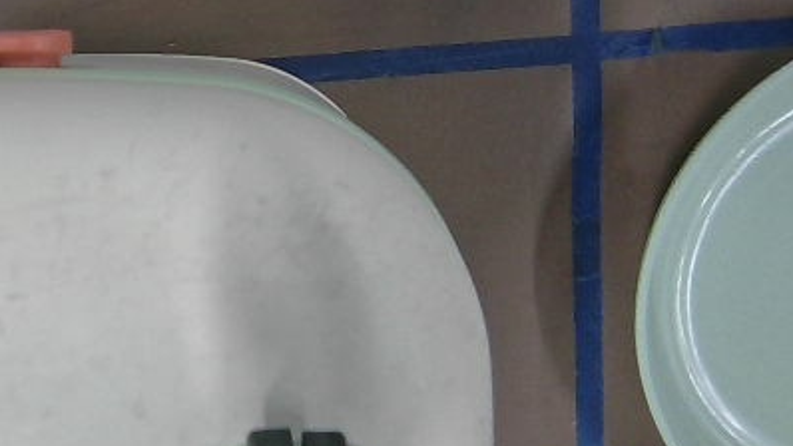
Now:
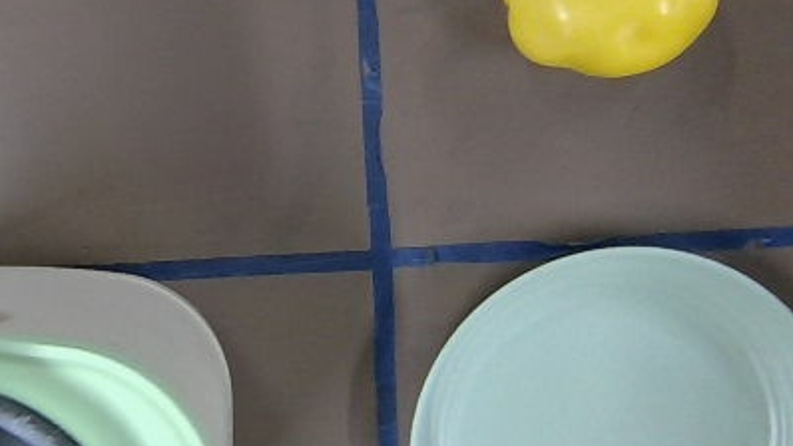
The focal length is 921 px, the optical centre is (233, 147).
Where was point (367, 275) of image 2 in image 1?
[565, 71]
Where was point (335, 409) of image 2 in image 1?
[515, 257]
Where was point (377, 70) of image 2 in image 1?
out of view
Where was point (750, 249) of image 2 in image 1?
out of view
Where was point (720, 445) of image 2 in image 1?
out of view
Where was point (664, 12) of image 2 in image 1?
out of view
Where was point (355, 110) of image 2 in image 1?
out of view
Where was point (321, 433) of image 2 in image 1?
[495, 290]
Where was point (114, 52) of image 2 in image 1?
out of view
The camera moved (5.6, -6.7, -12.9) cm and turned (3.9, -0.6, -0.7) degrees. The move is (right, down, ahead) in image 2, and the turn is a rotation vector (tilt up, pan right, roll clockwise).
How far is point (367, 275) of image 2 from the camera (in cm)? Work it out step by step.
Match in image 1: (565, 71)
Lens distortion: small
With the camera's turn undone = (565, 71) rotated by (-3.9, 0.6, 0.7) degrees = (575, 138)
Disparity in x = 575 − 367 = 208 px
Pixels from centre = 575 − 233 = 342 px
Depth = (focal length × move right − pixels from centre × move ahead) / disparity = (921 × 5.6 − 342 × (-12.9)) / 208 = (5157.6 − (-4411.8)) / 208 = 9569.4 / 208 = 46.0 cm
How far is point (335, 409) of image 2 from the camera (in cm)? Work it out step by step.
Match in image 1: (515, 257)
Lens distortion: small
With the camera's turn undone = (515, 257) rotated by (-3.9, 0.6, 0.7) degrees = (527, 325)
Disparity in x = 527 − 335 = 192 px
Pixels from centre = 527 − 233 = 294 px
Depth = (focal length × move right − pixels from centre × move ahead) / disparity = (921 × 5.6 − 294 × (-12.9)) / 192 = (5157.6 − (-3792.6)) / 192 = 8950.2 / 192 = 46.6 cm
